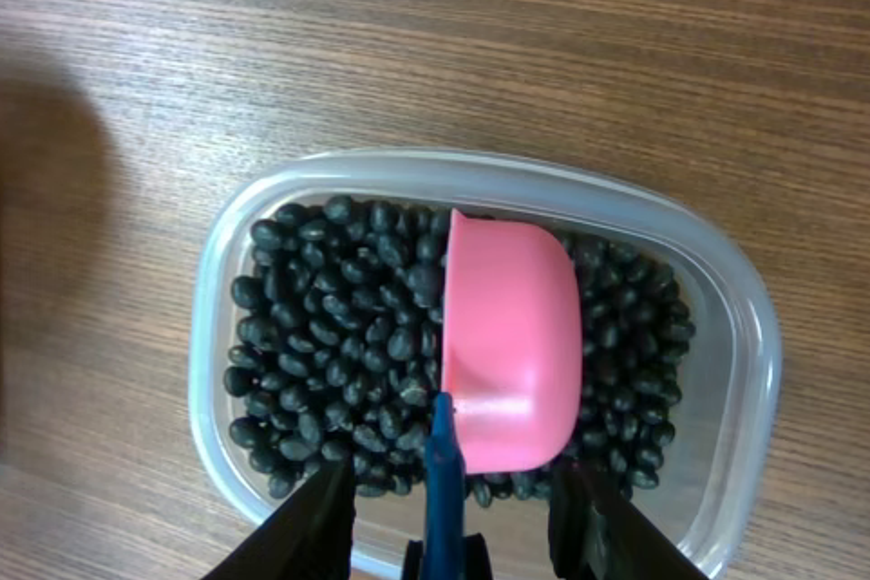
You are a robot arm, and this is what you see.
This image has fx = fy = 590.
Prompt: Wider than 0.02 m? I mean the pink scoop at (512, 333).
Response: Yes.

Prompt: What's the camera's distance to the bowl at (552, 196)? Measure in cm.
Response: It's 14.9 cm away.

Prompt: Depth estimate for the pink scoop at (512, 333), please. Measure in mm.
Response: It's roughly 144 mm from the lens.

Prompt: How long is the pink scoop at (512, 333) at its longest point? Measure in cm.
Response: Approximately 6.5 cm.

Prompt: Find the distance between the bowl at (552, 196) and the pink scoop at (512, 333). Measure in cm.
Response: About 3.6 cm.

